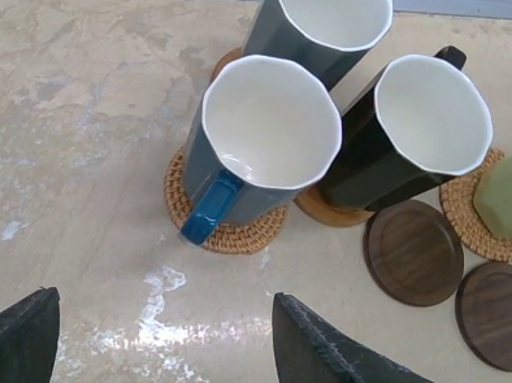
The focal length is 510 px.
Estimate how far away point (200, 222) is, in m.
0.271
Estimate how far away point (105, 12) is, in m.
0.420
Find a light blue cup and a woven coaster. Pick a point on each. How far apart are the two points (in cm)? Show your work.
Light blue cup: pixel (264, 139), depth: about 29.6 cm
Woven coaster: pixel (458, 194), depth: about 44.0 cm
Difference in the image plane: about 19.1 cm
Depth difference = 44.0 - 29.6 = 14.4 cm
Total distance = sqrt(difference in the image plane^2 + depth difference^2) = sqrt(19.1^2 + 14.4^2) = 23.9 cm
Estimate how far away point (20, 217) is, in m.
0.358
